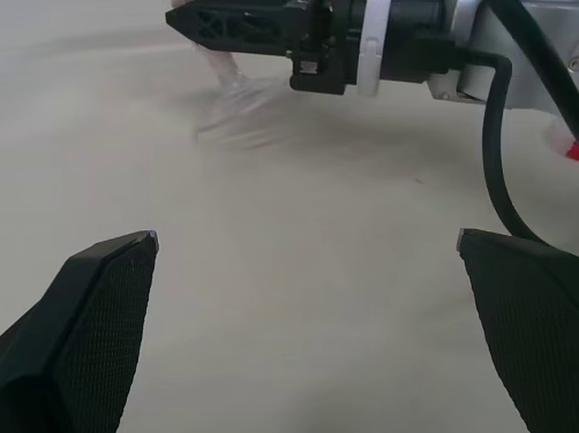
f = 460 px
The spot at pixel [195, 114] and the spot at pixel [531, 96] differ in depth, and the closer of them is the spot at pixel [531, 96].
The spot at pixel [555, 285] and the spot at pixel [160, 123] differ in depth, and the closer of them is the spot at pixel [555, 285].
Measured from the camera, the spot at pixel [185, 108] is 28.1 centimeters away.
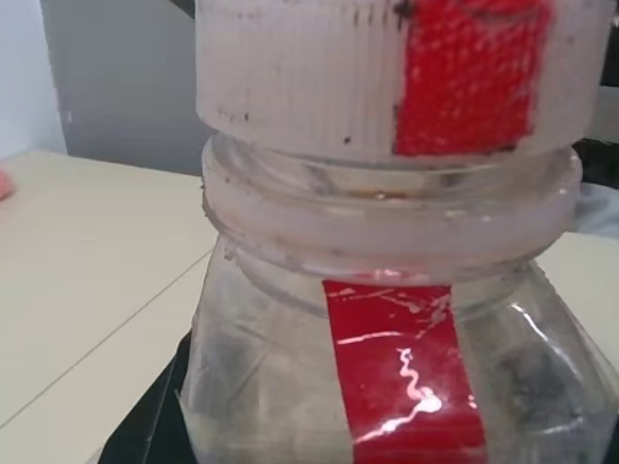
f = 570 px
The spot at pixel [104, 324] and the spot at pixel [204, 84] differ in depth, and the closer of them is the spot at pixel [204, 84].
The spot at pixel [86, 370] and the spot at pixel [561, 211] differ in depth, and the closer of them is the spot at pixel [561, 211].
Measured from the camera, the spot at pixel [483, 81] is 5.9 centimeters away.
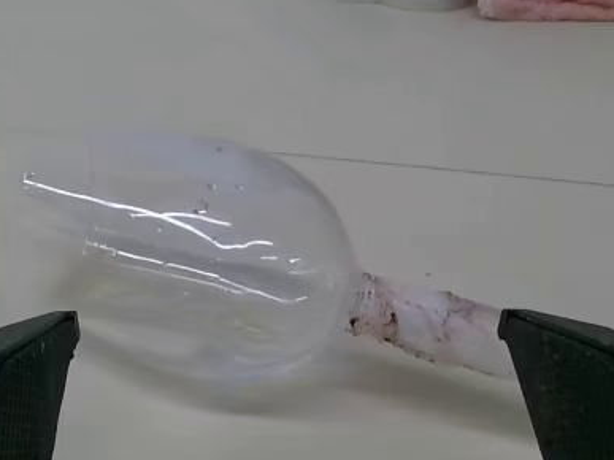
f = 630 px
The spot at pixel [411, 351] and the spot at pixel [62, 286] differ in depth, and the closer of them is the spot at pixel [411, 351].
The spot at pixel [138, 332] and the spot at pixel [576, 26] differ in depth, and the closer of them is the spot at pixel [138, 332].
Measured from the camera, the spot at pixel [583, 343] is 8.5 centimeters away.
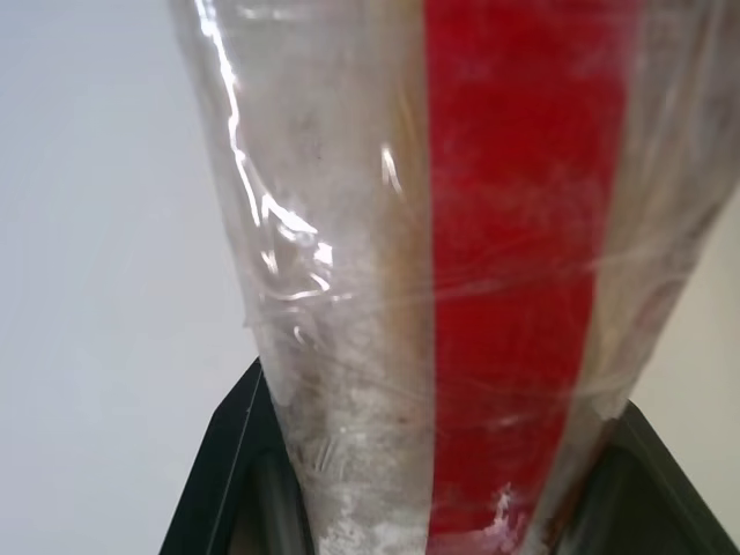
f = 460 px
Measured from the camera, the spot at pixel [265, 390] is 7.1 centimeters away.
